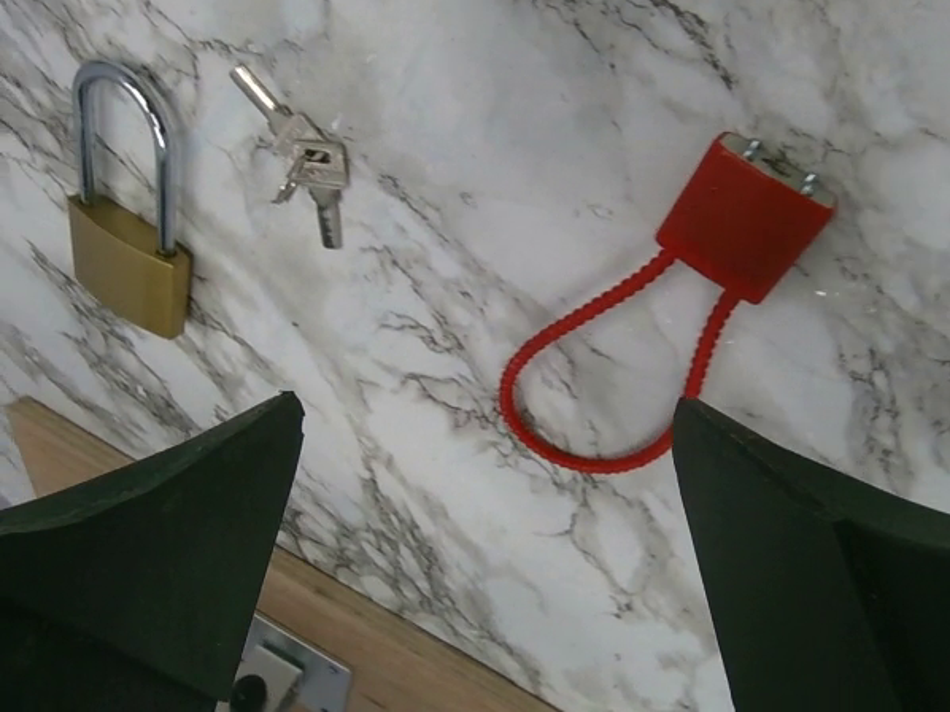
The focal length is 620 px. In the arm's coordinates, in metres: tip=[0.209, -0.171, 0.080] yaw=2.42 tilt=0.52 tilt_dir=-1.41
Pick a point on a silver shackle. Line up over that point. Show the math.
Silver shackle: pixel (161, 116)
Where the gripper would land: (579, 293)
Gap right in the image ≈ -0.156 m
Gap up in the image ≈ 0.046 m
Image right, in the arm's axes = (cos(yaw), sin(yaw)) = (cos(2.42), sin(2.42)) = (-0.751, 0.661)
Image up, in the arm's axes = (-sin(yaw), cos(yaw)) = (-0.661, -0.751)
Move = gap right × image right + gap up × image up = -0.156 × (-0.751, 0.661) + 0.046 × (-0.661, -0.751) = (0.087, -0.138) m
Goal = tip + move = (0.209, -0.171) + (0.087, -0.138) = (0.296, -0.309) m
Distance to move = √(0.087² + (-0.138)²) = 0.163 m
Already lined up (within 0.02 m)? 0.163 ≥ 0.02, so no
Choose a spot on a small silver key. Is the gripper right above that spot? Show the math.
Small silver key: pixel (320, 164)
Where the gripper would land: (579, 293)
Gap right in the image ≈ -0.091 m
Gap up in the image ≈ 0.034 m
Image right, in the arm's axes = (cos(yaw), sin(yaw)) = (cos(2.42), sin(2.42)) = (-0.751, 0.661)
Image up, in the arm's axes = (-sin(yaw), cos(yaw)) = (-0.661, -0.751)
Move = gap right × image right + gap up × image up = -0.091 × (-0.751, 0.661) + 0.034 × (-0.661, -0.751) = (0.046, -0.086) m
Goal = tip + move = (0.209, -0.171) + (0.046, -0.086) = (0.255, -0.257) m
Distance to move = √(0.046² + (-0.086)²) = 0.098 m
Lined up (within 0.02 m)? 0.098 ≥ 0.02, so no
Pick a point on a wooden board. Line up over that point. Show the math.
Wooden board: pixel (404, 668)
Where the gripper would land: (579, 293)
Gap right in the image ≈ -0.094 m
Gap up in the image ≈ -0.266 m
Image right, in the arm's axes = (cos(yaw), sin(yaw)) = (cos(2.42), sin(2.42)) = (-0.751, 0.661)
Image up, in the arm's axes = (-sin(yaw), cos(yaw)) = (-0.661, -0.751)
Move = gap right × image right + gap up × image up = -0.094 × (-0.751, 0.661) + (-0.266) × (-0.661, -0.751) = (0.246, 0.138) m
Goal = tip + move = (0.209, -0.171) + (0.246, 0.138) = (0.455, -0.033) m
Distance to move = √(0.246² + 0.138²) = 0.282 m
Already lined up (within 0.02 m)? 0.282 ≥ 0.02, so no
